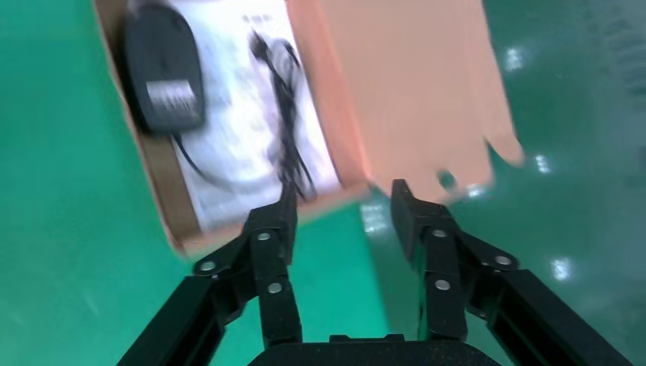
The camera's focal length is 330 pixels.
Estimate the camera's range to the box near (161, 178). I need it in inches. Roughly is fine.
roughly 11 in
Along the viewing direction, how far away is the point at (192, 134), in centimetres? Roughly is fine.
roughly 30 cm
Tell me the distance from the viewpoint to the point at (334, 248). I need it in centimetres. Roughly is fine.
roughly 38 cm
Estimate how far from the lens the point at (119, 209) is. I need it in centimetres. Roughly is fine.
roughly 28 cm
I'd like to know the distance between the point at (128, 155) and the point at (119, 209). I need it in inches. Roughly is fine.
roughly 2 in
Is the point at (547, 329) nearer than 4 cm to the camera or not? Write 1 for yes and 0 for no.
0
